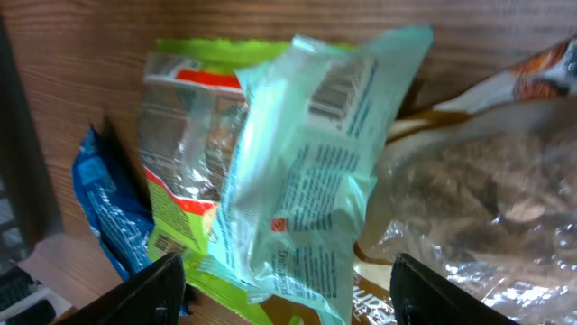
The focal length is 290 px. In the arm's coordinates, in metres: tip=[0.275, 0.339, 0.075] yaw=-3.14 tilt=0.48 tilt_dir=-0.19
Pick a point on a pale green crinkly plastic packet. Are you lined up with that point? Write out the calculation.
Pale green crinkly plastic packet: at (325, 95)
Spot straight below the gripper: (318, 224)
Gap right in the image: about 0.001 m
Gap up in the image: about 0.052 m
Image right, in the arm's axes = (cos(yaw), sin(yaw)) = (cos(-3.14), sin(-3.14)) = (-1.000, -0.002)
Image up, in the arm's axes = (-sin(yaw), cos(yaw)) = (0.002, -1.000)
Move = gap right * image right + gap up * image up = 0.001 * (-1.000, -0.002) + 0.052 * (0.002, -1.000) = (-0.001, -0.052) m
Goal = tip + move = (0.275, 0.339) + (-0.001, -0.052) = (0.274, 0.287) m
Length of the move = sqrt((-0.001)^2 + (-0.052)^2) = 0.052 m
Lined up (within 0.02 m)? 0.052 >= 0.02, so no
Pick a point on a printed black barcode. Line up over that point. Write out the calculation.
Printed black barcode: at (165, 244)
Spot straight below the gripper: (318, 224)
Gap right in the image: about -0.136 m
Gap up in the image: about -0.074 m
Image right, in the arm's axes = (cos(yaw), sin(yaw)) = (cos(-3.14), sin(-3.14)) = (-1.000, -0.002)
Image up, in the arm's axes = (-sin(yaw), cos(yaw)) = (0.002, -1.000)
Move = gap right * image right + gap up * image up = -0.136 * (-1.000, -0.002) + (-0.074) * (0.002, -1.000) = (0.136, 0.074) m
Goal = tip + move = (0.275, 0.339) + (0.136, 0.074) = (0.411, 0.413) m
Length of the move = sqrt(0.136^2 + 0.074^2) = 0.155 m
Lined up before moving (within 0.02 m)? 0.155 >= 0.02, so no
